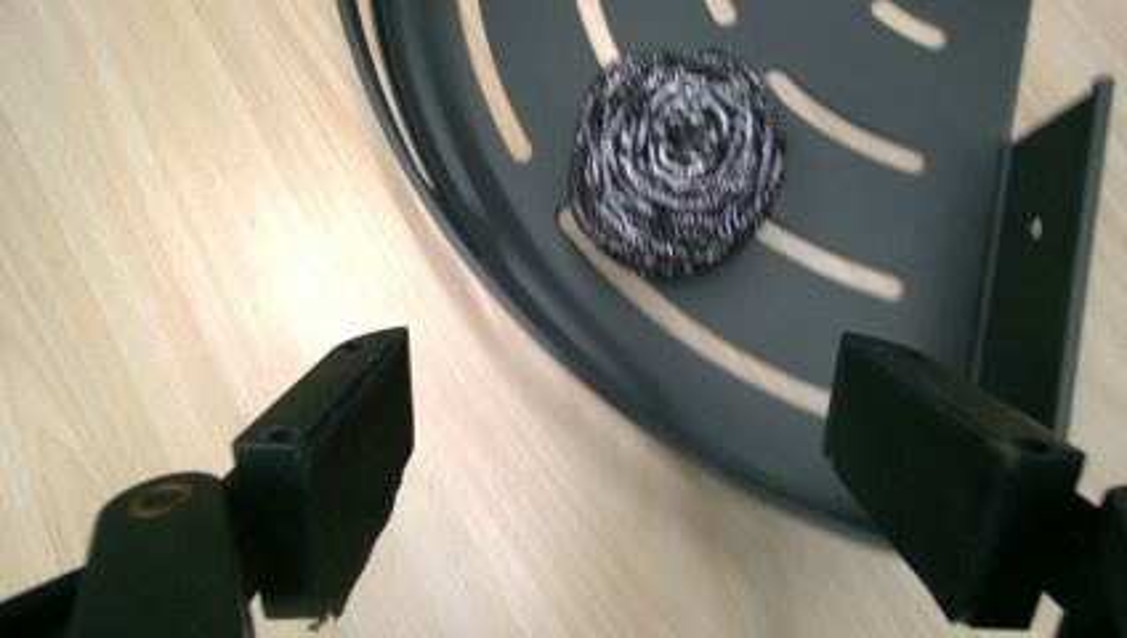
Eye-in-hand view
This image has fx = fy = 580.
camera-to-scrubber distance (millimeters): 155
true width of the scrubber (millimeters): 58
